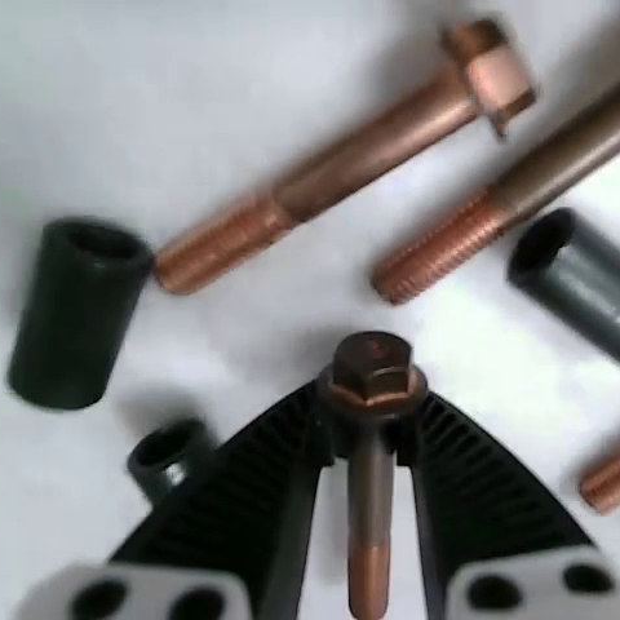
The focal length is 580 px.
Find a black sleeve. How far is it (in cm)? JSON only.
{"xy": [78, 309], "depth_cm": 10.8}
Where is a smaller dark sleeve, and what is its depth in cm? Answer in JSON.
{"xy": [168, 452], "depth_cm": 12.9}
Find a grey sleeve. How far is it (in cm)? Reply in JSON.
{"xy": [607, 297], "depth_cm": 10.6}
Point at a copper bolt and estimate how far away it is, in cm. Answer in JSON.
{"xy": [370, 491], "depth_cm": 11.9}
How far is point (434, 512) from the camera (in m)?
0.093
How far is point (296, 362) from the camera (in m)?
0.129
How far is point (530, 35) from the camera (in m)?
0.105
